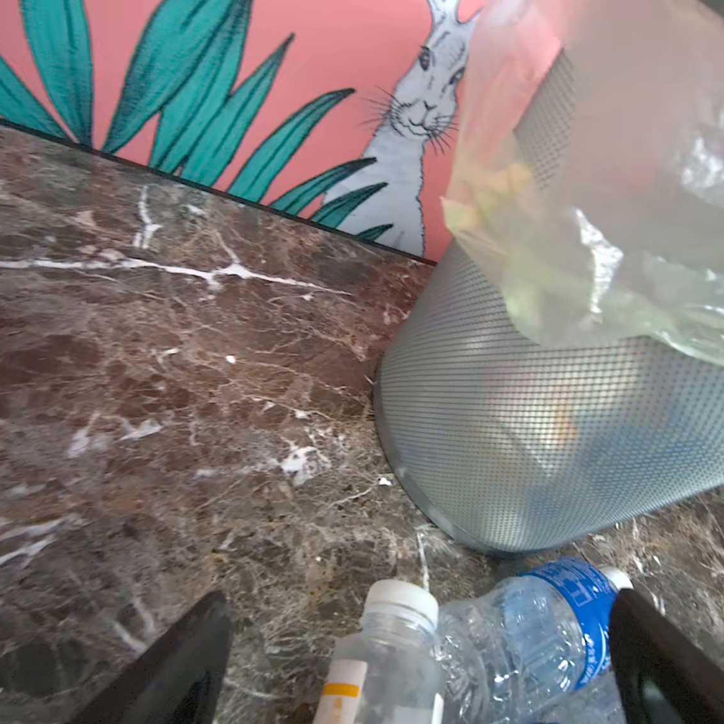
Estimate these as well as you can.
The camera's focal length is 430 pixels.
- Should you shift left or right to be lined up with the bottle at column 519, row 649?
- Right
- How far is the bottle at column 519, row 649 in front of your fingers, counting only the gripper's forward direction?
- Around 7.6 centimetres
